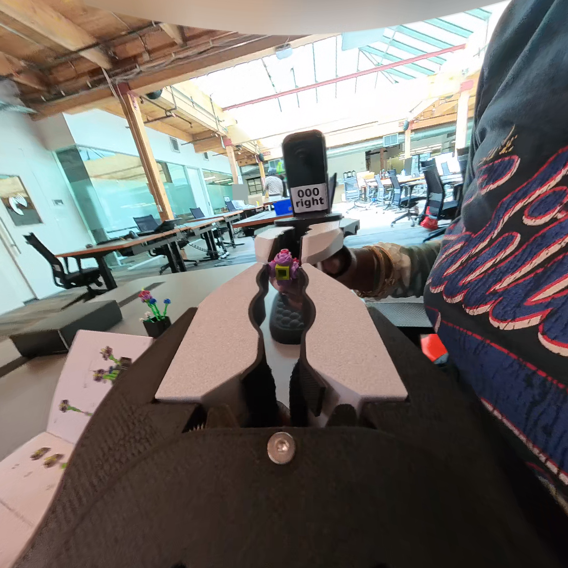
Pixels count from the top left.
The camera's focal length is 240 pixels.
1. Which of the two, the surface at (x=477, y=311) or the surface at (x=495, y=48), is further from the camera? Tell me briefly.
The surface at (x=495, y=48) is deeper.
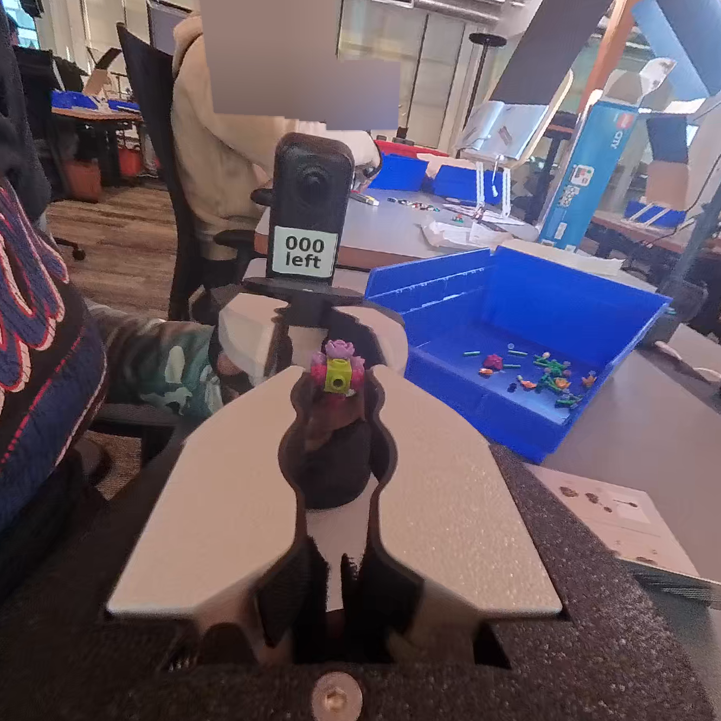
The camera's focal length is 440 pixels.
2. Which of the two, the surface at (x=168, y=17) or the surface at (x=688, y=314), is further from the camera? Tell me briefly.
The surface at (x=168, y=17) is deeper.
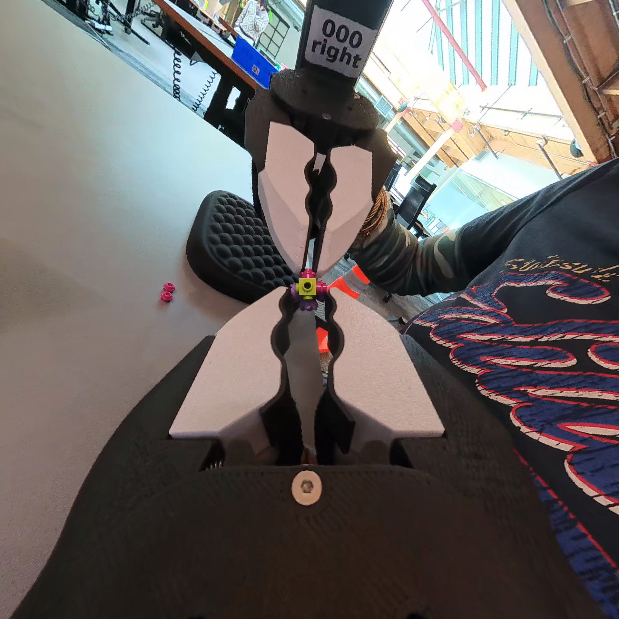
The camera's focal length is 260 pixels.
3. Which of the two, the surface at (x=615, y=66) or the surface at (x=328, y=411), is further from the camera? Tell me briefly.
The surface at (x=615, y=66) is deeper.
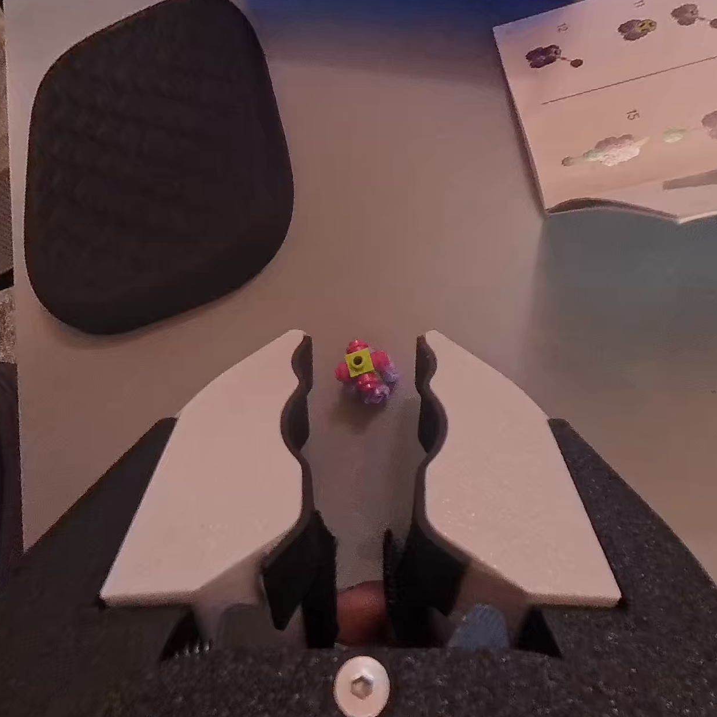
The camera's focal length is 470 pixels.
4. Which of the two, the surface at (x=256, y=382) or the surface at (x=638, y=701), is further from the camera? Tell me briefly.
The surface at (x=256, y=382) is deeper.
